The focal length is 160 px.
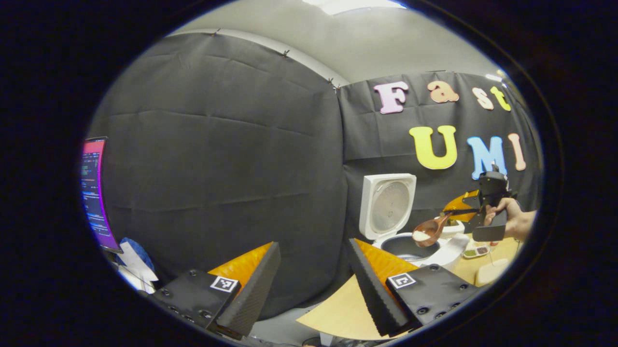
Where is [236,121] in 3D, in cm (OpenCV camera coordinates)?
(-34.9, -29.3, 62.6)

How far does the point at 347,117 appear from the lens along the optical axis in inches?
48.72

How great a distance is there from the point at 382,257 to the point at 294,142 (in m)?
0.866

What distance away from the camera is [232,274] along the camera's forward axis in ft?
0.253

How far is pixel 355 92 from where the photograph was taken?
119.8 cm

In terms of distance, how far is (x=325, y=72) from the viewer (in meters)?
2.508

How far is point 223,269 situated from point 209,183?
1.900 ft

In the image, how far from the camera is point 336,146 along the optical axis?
119.3 cm

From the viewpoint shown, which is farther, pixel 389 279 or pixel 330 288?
pixel 330 288

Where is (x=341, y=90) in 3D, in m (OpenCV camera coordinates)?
(0.309, -0.964, 1.300)

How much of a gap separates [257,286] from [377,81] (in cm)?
158.0

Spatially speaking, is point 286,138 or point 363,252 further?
point 286,138

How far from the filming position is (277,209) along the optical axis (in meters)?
0.786

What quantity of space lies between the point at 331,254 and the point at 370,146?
3.264 ft

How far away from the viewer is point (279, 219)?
79.3 cm

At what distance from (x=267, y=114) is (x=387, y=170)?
2.876 feet

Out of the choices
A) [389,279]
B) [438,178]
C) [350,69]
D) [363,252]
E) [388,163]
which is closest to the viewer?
[389,279]

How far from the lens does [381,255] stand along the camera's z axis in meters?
0.107

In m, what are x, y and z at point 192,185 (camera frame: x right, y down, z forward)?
(-0.471, 0.046, 0.483)

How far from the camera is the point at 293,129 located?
2.950ft

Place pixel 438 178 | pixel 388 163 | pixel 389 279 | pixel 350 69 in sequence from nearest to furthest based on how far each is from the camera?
1. pixel 389 279
2. pixel 438 178
3. pixel 388 163
4. pixel 350 69

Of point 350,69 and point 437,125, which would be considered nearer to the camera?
point 437,125

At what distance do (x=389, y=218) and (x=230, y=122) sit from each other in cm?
82.9
